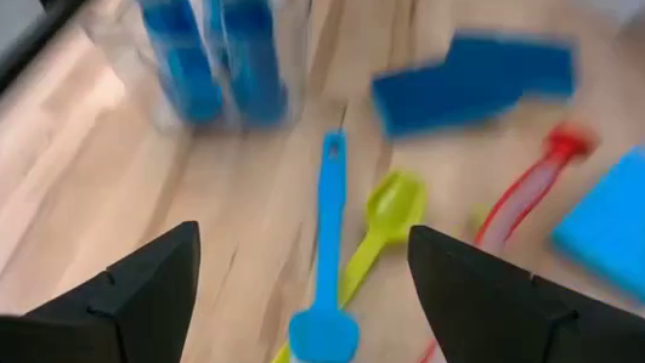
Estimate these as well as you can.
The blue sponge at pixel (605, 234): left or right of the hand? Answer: right
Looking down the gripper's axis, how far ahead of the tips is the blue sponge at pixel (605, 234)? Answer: ~12.5 cm
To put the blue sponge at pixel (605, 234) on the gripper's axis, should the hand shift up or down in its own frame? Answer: down
